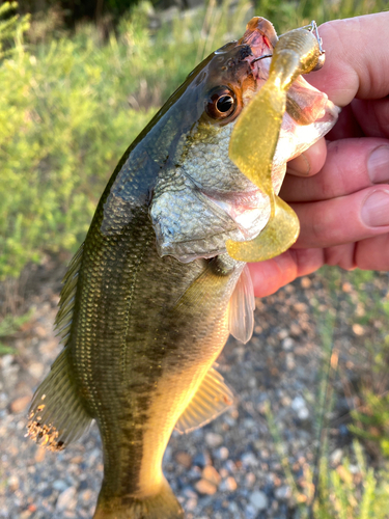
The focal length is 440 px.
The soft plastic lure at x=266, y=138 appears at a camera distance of 0.143 metres.
